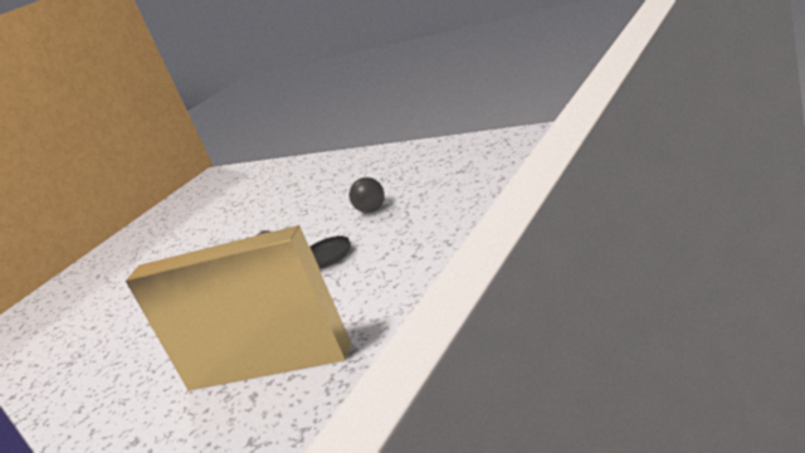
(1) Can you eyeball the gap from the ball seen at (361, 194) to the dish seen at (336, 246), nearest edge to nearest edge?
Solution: 2.6 inches
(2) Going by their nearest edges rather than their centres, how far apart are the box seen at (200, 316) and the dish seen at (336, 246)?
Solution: 6.8 inches
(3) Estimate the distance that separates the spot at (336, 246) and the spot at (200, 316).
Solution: 11.2 inches
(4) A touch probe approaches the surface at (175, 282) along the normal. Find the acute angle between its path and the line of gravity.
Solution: 90°
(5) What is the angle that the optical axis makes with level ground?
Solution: 24°
